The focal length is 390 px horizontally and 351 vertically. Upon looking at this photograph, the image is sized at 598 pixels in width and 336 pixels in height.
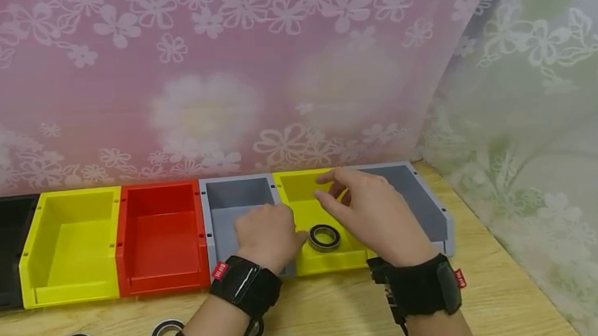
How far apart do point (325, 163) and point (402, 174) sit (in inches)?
5.18

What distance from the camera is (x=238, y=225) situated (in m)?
0.496

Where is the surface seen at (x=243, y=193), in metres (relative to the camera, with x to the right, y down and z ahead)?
(-0.094, 0.049, 0.660)

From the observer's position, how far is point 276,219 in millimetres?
486

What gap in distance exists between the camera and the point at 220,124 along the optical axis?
592 mm

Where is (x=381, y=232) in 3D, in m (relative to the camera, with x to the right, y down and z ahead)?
(0.083, 0.074, 0.424)

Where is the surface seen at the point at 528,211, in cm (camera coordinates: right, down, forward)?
(33.9, 7.1, 65.1)

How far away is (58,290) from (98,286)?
0.170 feet

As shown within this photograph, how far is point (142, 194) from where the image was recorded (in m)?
0.591

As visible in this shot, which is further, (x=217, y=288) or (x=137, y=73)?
(x=137, y=73)

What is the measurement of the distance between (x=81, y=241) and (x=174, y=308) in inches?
7.91

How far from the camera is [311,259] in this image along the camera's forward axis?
0.575 meters

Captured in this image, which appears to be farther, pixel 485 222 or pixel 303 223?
pixel 485 222

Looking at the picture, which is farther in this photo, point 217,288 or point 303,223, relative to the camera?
point 303,223

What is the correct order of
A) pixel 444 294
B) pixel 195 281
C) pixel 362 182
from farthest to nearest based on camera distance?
pixel 195 281
pixel 362 182
pixel 444 294

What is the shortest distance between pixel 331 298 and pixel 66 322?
371mm

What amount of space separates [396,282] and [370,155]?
359mm

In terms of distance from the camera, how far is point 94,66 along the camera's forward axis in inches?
18.36

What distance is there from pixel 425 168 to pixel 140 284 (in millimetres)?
593

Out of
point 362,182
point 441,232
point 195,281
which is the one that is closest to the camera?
point 362,182

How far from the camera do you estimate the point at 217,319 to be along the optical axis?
15.37 inches

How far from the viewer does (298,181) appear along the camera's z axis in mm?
656

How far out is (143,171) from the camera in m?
0.622
